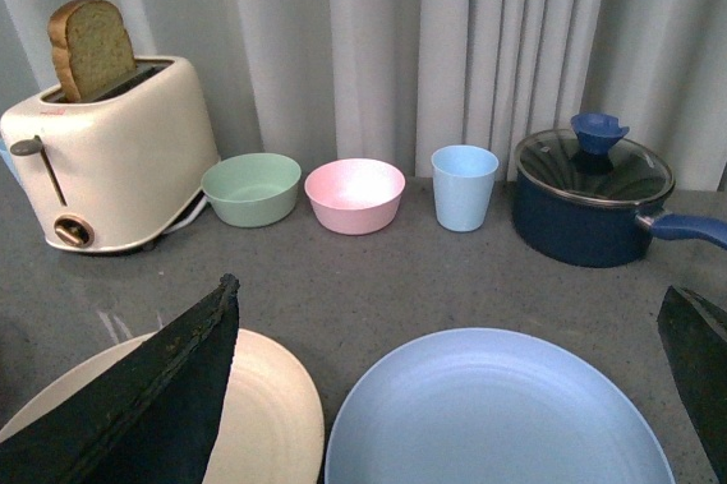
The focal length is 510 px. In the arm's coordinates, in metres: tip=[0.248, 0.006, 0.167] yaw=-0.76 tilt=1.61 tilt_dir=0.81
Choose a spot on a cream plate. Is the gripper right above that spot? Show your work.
Cream plate: at (268, 416)
Where the gripper would land: below the picture
Offset right in the picture ≈ -0.114 m
Offset up in the picture ≈ 0.173 m
Picture right, in the arm's axes = (cos(yaw), sin(yaw)) = (cos(-0.76), sin(-0.76)) = (0.725, -0.689)
Picture up, in the arm's axes = (-sin(yaw), cos(yaw)) = (0.689, 0.725)
Move = offset right · picture right + offset up · picture up = -0.114 · (0.725, -0.689) + 0.173 · (0.689, 0.725) = (0.037, 0.204) m
Target = tip + move = (0.248, 0.006) + (0.037, 0.204) = (0.285, 0.210) m
Length of the move = √(0.037² + 0.204²) = 0.207 m
Lined up (within 0.02 m)? 0.207 ≥ 0.02, so no
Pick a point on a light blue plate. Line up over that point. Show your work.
Light blue plate: at (498, 416)
Where the gripper would land: below the picture
Offset right in the picture ≈ 0.057 m
Offset up in the picture ≈ 0.177 m
Picture right, in the arm's axes = (cos(yaw), sin(yaw)) = (cos(-0.76), sin(-0.76)) = (0.725, -0.689)
Picture up, in the arm's axes = (-sin(yaw), cos(yaw)) = (0.689, 0.725)
Move = offset right · picture right + offset up · picture up = 0.057 · (0.725, -0.689) + 0.177 · (0.689, 0.725) = (0.163, 0.089) m
Target = tip + move = (0.248, 0.006) + (0.163, 0.089) = (0.411, 0.095) m
Length of the move = √(0.163² + 0.089²) = 0.186 m
Lined up before moving (within 0.02 m)? 0.186 ≥ 0.02, so no
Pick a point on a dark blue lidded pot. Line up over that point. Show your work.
Dark blue lidded pot: at (594, 194)
Where the gripper would land: below the picture
Offset right in the picture ≈ 0.176 m
Offset up in the picture ≈ 0.359 m
Picture right, in the arm's axes = (cos(yaw), sin(yaw)) = (cos(-0.76), sin(-0.76)) = (0.725, -0.689)
Picture up, in the arm's axes = (-sin(yaw), cos(yaw)) = (0.689, 0.725)
Move = offset right · picture right + offset up · picture up = 0.176 · (0.725, -0.689) + 0.359 · (0.689, 0.725) = (0.375, 0.139) m
Target = tip + move = (0.248, 0.006) + (0.375, 0.139) = (0.623, 0.145) m
Length of the move = √(0.375² + 0.139²) = 0.400 m
Lined up before moving (within 0.02 m)? 0.400 ≥ 0.02, so no
